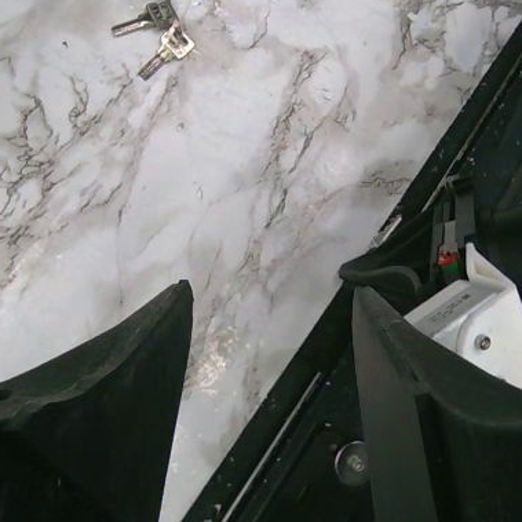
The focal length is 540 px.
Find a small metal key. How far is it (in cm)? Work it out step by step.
Pixel: (176, 46)
Endpoints: (142, 77), (185, 34)
Span in the image = √((185 - 142)² + (77 - 34)²) = 61 px
True span ≈ 3.9 cm
Depth = focal length × true span / span in the image = 540 × 3.9 / 61 = 34.5 cm
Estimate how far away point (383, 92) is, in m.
0.388
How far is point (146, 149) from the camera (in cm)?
33.6
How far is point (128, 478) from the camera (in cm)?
9.1
